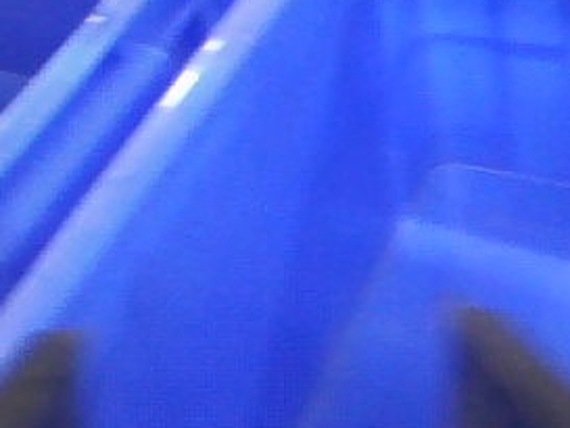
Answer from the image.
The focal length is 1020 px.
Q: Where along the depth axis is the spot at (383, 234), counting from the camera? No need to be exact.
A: Estimated at 438 mm.
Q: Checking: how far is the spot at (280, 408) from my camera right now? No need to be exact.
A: About 376 mm from the camera.
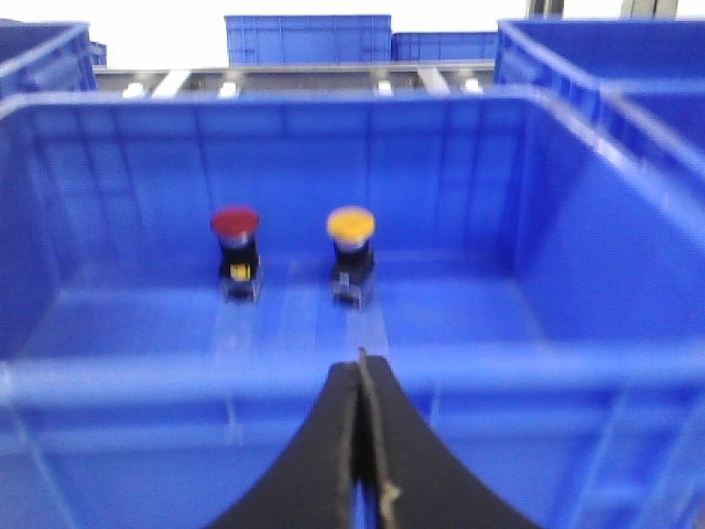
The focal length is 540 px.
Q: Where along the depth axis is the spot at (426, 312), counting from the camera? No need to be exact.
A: Estimated at 432 mm.
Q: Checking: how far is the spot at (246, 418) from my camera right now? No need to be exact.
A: About 174 mm from the camera.
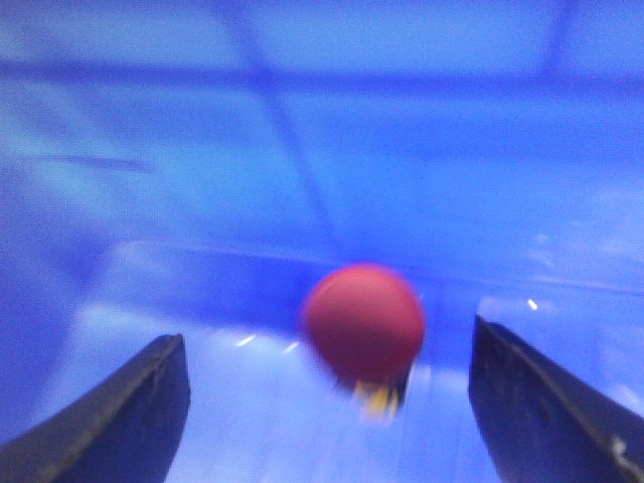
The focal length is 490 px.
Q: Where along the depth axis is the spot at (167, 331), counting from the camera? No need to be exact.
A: Estimated at 235 mm.
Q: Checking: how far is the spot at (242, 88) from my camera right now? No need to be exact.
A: About 129 mm from the camera.
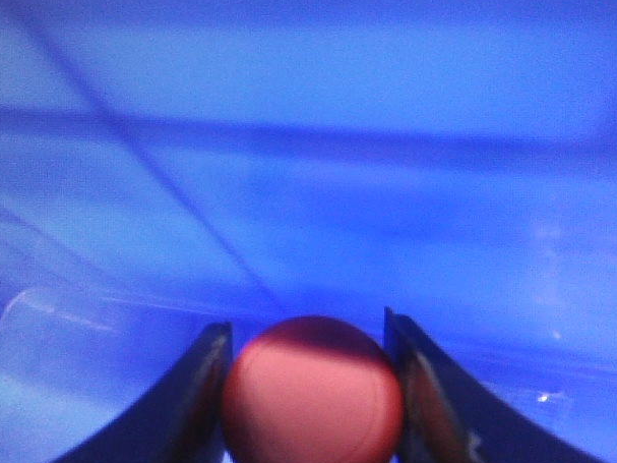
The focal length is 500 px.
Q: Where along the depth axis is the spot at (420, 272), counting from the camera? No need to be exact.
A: Estimated at 108 mm.
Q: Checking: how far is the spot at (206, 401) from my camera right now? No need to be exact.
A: About 90 mm from the camera.
